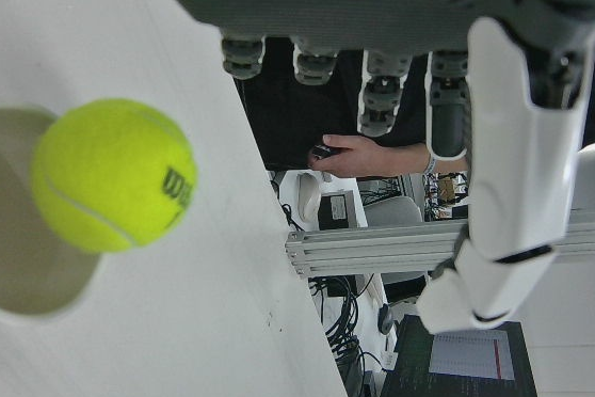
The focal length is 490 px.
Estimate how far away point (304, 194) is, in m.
1.004
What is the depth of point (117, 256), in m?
0.381
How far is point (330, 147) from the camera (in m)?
0.966
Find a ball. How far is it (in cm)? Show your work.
Location: (113, 173)
Endpoints: (92, 103), (133, 246)
Apparent size = sqrt((133 - 92)^2 + (246 - 103)^2) = 149 px
True size: about 6.6 cm
Distance = focal length * true size / apparent size = 490 * 6.6 / 149 = 21.7 cm
